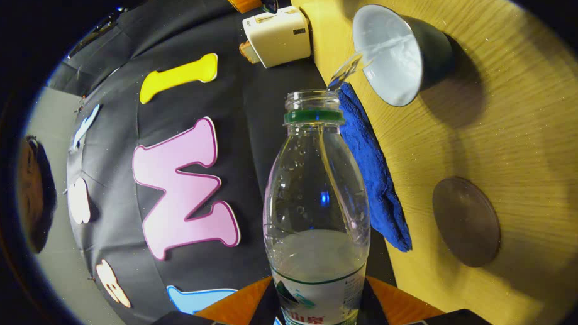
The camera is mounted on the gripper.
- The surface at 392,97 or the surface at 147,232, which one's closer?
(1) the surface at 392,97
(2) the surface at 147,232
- 1
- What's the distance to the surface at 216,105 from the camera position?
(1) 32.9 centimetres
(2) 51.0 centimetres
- 2
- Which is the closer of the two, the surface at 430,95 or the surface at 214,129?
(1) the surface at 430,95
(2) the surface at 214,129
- 1
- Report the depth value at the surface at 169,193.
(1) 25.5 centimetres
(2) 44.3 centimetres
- 2
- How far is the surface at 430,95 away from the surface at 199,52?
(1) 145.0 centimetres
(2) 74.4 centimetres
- 2
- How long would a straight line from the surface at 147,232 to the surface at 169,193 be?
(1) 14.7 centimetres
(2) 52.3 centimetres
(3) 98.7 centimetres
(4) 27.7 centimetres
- 1
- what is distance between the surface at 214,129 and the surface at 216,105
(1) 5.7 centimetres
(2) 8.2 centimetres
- 2
